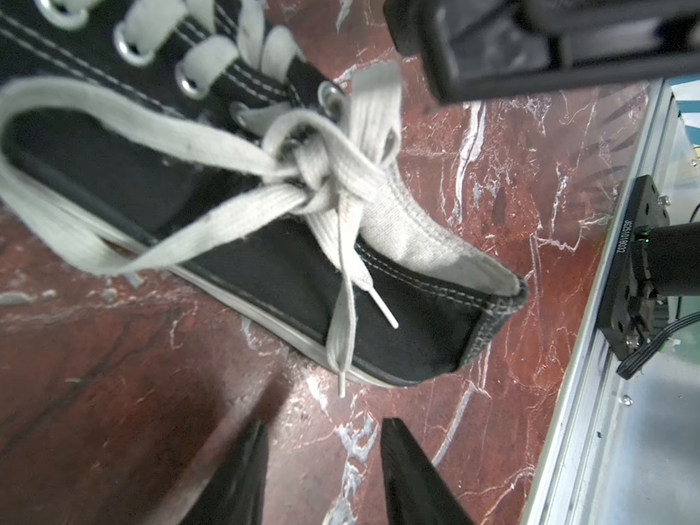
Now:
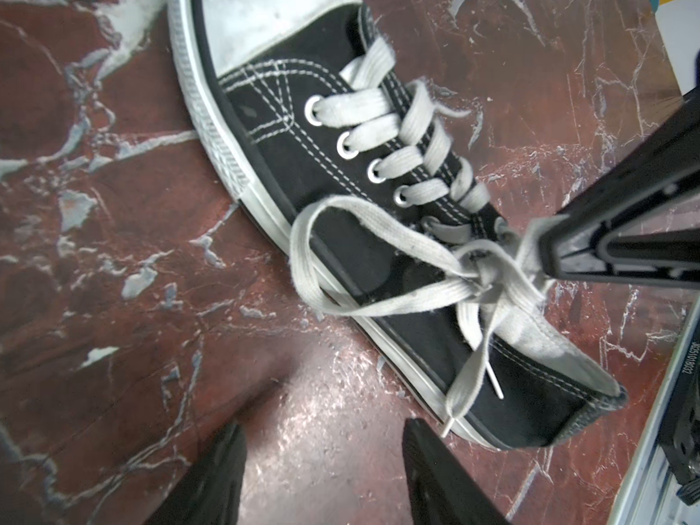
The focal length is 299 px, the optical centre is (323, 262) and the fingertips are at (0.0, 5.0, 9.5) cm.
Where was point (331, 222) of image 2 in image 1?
[61, 135]
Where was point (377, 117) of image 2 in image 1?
out of view
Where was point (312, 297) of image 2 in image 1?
[86, 255]
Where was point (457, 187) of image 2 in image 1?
[245, 41]
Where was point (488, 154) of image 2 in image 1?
[366, 34]
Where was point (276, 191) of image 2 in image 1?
out of view
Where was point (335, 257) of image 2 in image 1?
[85, 189]
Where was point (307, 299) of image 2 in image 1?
[75, 260]
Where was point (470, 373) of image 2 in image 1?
[342, 310]
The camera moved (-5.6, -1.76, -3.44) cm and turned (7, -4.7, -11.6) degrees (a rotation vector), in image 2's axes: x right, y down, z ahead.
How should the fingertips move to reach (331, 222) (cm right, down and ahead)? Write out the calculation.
In image 1: (61, 135)
Lens distortion: small
Without the rotation = (61, 135) rotated by (-7, 4.7, 11.6) degrees = (136, 140)
Disparity in x = 136 - 331 = -195 px
Pixels from centre = 136 - 323 = -187 px
Depth = (focal length * move right - pixels from centre * move ahead) / disparity = (299 * (-5.6) - (-187) * (-3.44)) / (-195) = (-1674.4 - 643.28) / (-195) = -2317.68 / (-195) = 11.9 cm
Right of the camera = (x - centre x) * depth / focal length = (331 - 323) * 11.9 / 299 = 0.3 cm
Down from the camera = (y - centre y) * depth / focal length = (222 - 262) * 11.9 / 299 = -1.6 cm
Offset = (right, down, depth) - fingertips = (0.3, -1.6, 11.9) - (0.0, 5.0, 9.5) = (0.3, -6.6, 2.4) cm
Between the fingers? no
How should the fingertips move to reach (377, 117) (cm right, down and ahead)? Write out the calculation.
In image 1: out of view, so can't triangulate
Depth by eye: about 11.6 cm
Right of the camera: about 2.1 cm
Down from the camera: about -5.3 cm
Offset = (right, down, depth) - fingertips = (2.1, -5.3, 11.6) - (0.0, 5.0, 9.5) = (2.1, -10.3, 2.1) cm
Between the fingers? no
